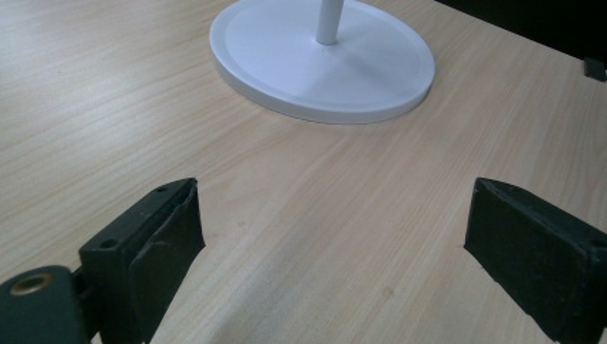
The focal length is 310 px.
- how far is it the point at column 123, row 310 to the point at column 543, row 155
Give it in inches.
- Around 11.6 inches
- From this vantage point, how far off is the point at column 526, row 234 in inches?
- Around 2.9 inches
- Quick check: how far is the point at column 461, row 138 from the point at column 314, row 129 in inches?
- Around 4.7 inches
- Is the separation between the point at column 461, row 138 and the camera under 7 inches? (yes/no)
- No
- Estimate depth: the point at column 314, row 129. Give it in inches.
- Around 9.0 inches
